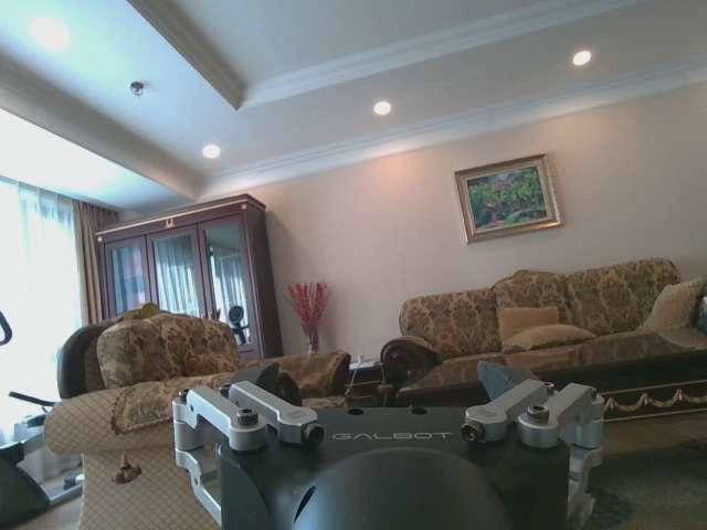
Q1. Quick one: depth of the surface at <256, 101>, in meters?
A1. The surface at <256, 101> sits about 3.15 metres away.

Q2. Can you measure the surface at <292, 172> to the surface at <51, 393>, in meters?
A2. It comes to 2.69 metres.

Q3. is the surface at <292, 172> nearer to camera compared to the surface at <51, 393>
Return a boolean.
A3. false

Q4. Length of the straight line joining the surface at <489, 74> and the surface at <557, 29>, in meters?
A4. They're about 0.55 metres apart.

